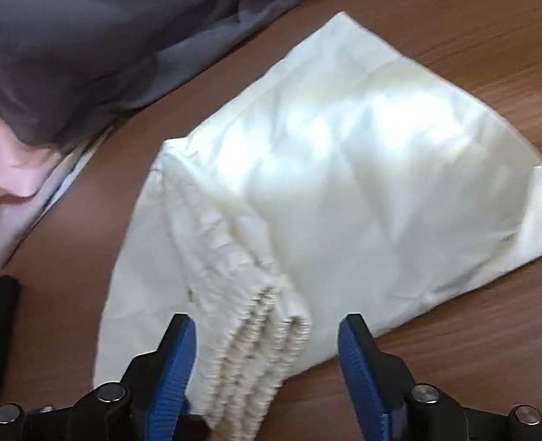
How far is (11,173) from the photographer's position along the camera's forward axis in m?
0.46

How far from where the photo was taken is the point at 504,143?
14.5 cm

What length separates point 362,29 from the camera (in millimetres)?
240

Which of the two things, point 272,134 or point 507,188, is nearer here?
point 507,188

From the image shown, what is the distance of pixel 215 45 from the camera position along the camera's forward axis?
0.35 meters

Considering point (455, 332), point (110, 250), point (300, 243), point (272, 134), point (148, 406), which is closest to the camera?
point (148, 406)

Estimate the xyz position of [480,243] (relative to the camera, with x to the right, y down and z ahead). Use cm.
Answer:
(8.5, 0.9, 13.2)

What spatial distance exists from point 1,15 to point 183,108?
0.768 feet

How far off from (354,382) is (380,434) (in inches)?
1.01

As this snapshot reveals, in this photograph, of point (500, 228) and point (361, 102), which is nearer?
point (500, 228)

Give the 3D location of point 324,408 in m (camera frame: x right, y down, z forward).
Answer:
(0.023, 0.079, 0.139)

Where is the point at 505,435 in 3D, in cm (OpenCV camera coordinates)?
(5.5, 5.0, 6.2)

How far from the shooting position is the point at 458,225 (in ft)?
0.47

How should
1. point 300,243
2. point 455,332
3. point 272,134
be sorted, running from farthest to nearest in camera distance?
point 272,134 > point 300,243 > point 455,332

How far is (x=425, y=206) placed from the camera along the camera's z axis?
0.508 feet

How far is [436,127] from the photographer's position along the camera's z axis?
0.17m

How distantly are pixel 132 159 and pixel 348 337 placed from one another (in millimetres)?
339

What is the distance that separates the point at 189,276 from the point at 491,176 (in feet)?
0.54

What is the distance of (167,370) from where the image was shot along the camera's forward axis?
88 millimetres

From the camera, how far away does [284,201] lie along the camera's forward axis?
0.20 m

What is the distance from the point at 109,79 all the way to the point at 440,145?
40.1 cm

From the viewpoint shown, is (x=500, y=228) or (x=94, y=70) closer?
(x=500, y=228)

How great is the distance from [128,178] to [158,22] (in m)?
0.17
